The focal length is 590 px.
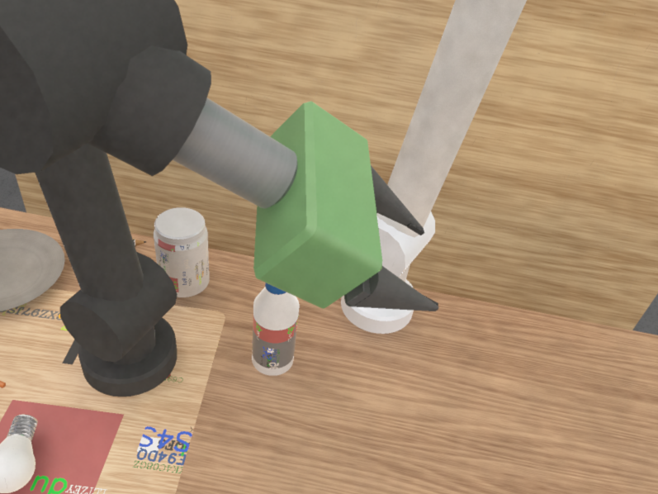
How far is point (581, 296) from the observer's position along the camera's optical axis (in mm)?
1151

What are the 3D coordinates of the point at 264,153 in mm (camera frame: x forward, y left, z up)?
(346, 38, 55)

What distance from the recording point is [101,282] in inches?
24.79

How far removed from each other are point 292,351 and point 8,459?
334 millimetres

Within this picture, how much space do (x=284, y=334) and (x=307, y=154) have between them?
1.299 ft

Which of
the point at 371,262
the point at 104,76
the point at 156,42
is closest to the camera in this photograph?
the point at 104,76

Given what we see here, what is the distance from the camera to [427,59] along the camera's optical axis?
0.898 m

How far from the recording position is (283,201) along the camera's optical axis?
36.0 centimetres

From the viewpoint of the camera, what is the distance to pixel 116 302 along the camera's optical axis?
2.129 ft

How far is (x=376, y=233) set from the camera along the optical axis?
36.4 cm

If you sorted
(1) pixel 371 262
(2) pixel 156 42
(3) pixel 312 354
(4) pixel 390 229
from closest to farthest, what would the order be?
(2) pixel 156 42 → (1) pixel 371 262 → (4) pixel 390 229 → (3) pixel 312 354

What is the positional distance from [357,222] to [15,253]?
2.346 ft

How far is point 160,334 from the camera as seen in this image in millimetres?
758

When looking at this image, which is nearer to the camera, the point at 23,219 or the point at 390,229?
the point at 390,229

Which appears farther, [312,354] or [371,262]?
[312,354]

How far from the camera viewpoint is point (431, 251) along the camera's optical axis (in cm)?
114.1

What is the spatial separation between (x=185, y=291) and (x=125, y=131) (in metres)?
0.564

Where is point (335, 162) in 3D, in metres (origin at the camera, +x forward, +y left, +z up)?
(0.376, -0.004, 0.054)

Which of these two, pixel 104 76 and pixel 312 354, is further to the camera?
pixel 312 354

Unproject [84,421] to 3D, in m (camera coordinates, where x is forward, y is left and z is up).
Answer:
(0.695, 0.288, -0.206)

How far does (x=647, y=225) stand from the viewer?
102.4 cm

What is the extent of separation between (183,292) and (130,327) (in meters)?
0.189

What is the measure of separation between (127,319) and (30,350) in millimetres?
202
